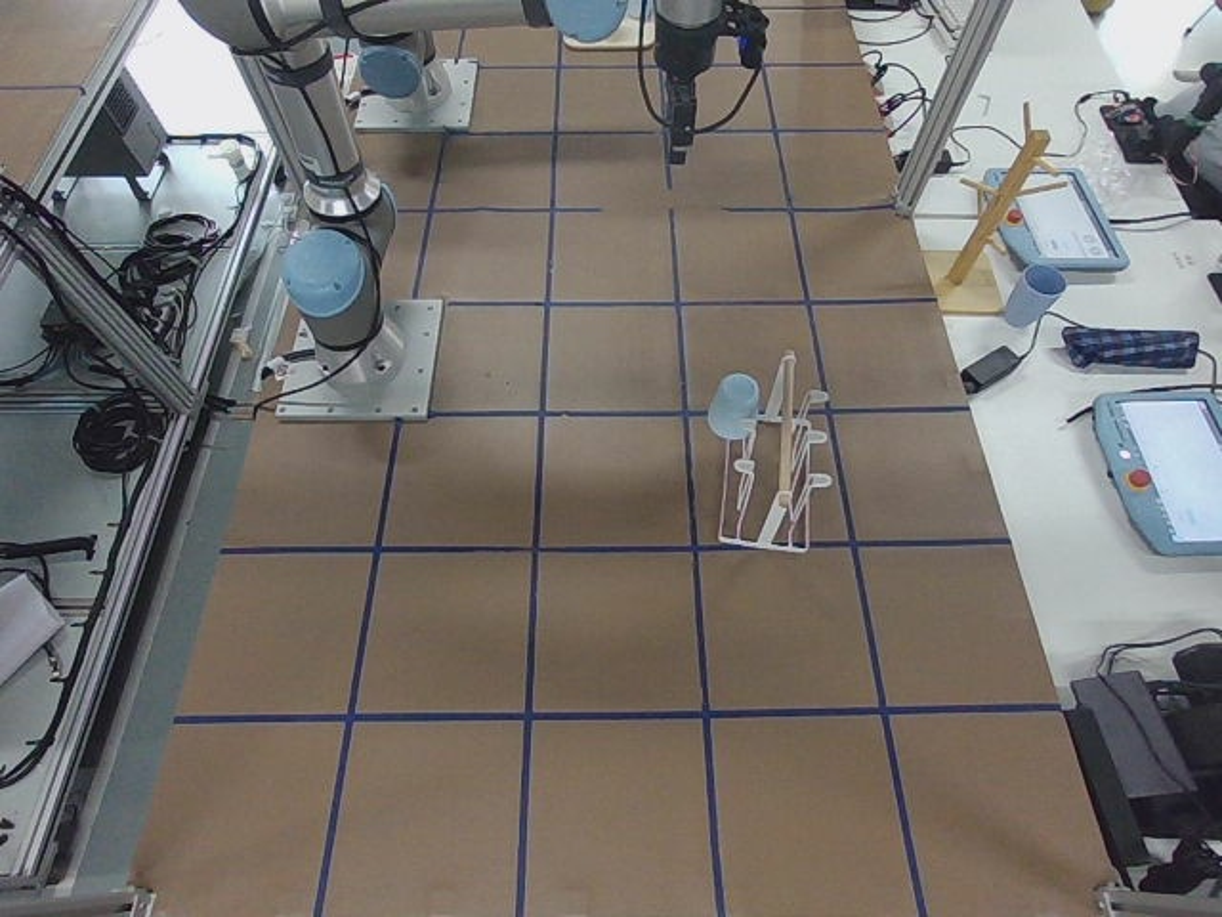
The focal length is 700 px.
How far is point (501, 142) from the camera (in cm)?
152.1
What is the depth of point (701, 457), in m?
1.139
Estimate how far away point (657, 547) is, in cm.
106.2
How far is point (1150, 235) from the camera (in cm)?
148.5
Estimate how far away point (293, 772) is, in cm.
91.3
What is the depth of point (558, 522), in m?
1.085
